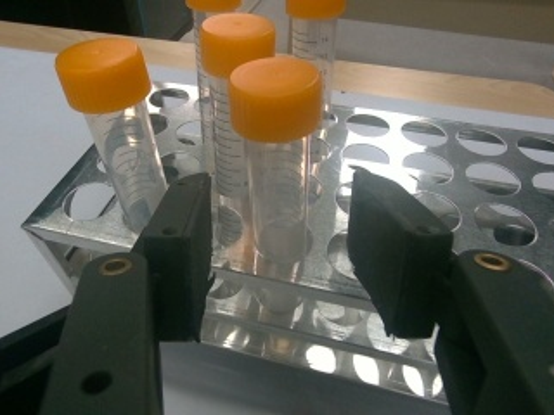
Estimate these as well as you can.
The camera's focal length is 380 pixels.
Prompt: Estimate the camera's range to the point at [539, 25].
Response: 119.4 centimetres

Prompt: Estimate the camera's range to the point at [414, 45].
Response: 195.3 centimetres

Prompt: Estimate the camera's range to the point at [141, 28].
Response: 145.5 centimetres

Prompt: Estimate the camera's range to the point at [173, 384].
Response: 15.7 centimetres

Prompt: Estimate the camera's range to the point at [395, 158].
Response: 15.1 centimetres

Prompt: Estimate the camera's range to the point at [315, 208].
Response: 12.1 centimetres

